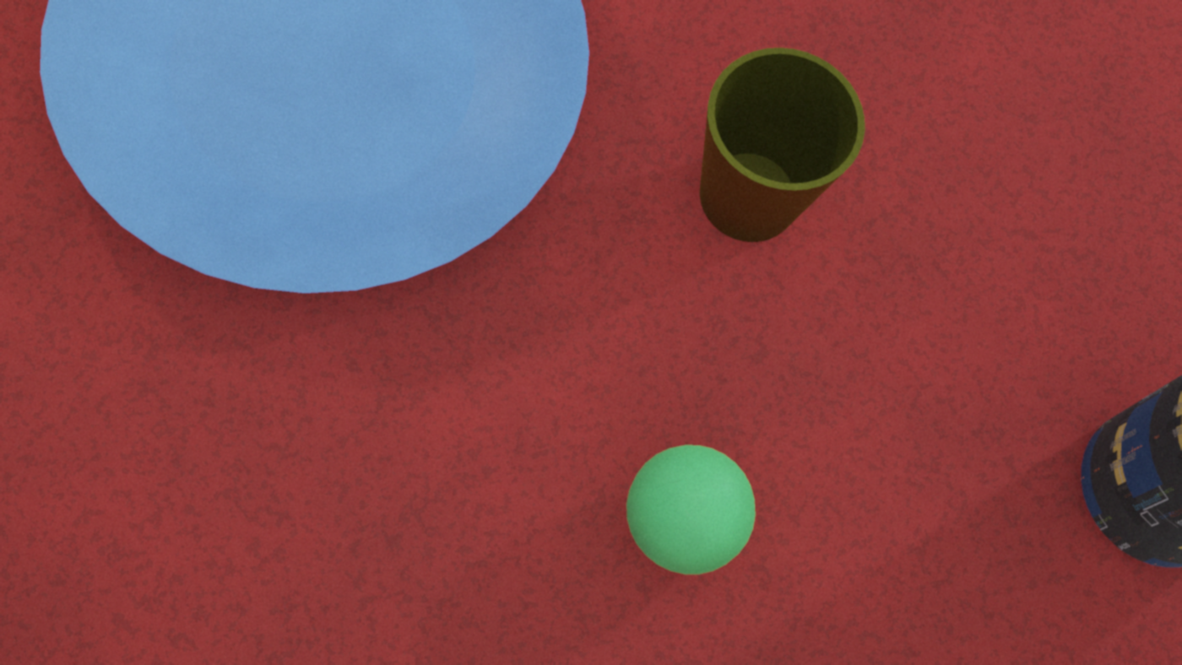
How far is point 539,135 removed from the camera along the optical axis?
63.3 cm

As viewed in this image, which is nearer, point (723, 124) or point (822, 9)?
point (723, 124)

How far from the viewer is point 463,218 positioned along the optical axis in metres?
0.617

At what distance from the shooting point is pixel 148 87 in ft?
2.084

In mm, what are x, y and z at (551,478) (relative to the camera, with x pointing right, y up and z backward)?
(-17, -63, -600)

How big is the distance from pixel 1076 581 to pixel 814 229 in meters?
0.196

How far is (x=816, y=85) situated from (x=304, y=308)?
0.804ft

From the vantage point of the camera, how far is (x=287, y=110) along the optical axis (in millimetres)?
642

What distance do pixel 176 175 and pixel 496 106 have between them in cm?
14.9

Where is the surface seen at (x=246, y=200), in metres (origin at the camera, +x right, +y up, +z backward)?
(-0.155, 0.059, -0.622)

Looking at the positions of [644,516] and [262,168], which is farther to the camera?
[262,168]

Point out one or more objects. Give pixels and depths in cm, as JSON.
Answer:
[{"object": "cup", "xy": [776, 140], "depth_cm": 64.5}]

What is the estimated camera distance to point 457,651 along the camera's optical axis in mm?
571

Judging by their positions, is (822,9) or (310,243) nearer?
(310,243)

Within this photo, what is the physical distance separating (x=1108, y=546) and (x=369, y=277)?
0.346 m

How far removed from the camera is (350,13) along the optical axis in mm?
662

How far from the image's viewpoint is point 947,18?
700mm

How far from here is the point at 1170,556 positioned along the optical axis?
0.590 metres
